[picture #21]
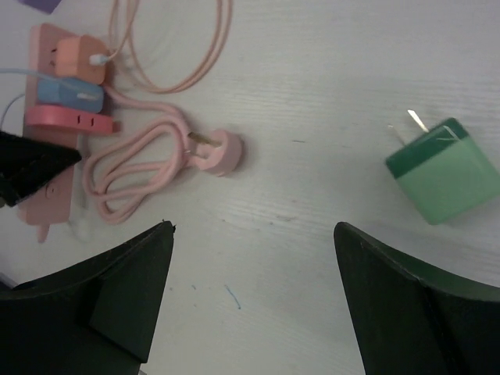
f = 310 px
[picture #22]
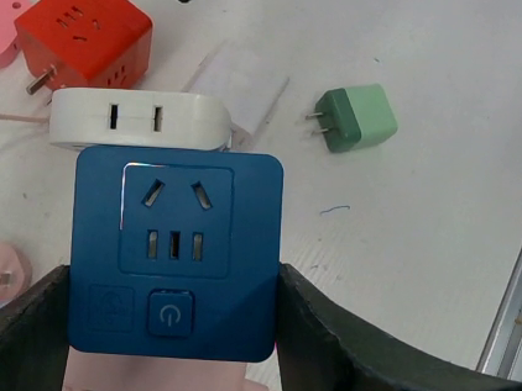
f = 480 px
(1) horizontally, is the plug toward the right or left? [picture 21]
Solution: right
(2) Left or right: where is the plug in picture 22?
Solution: left
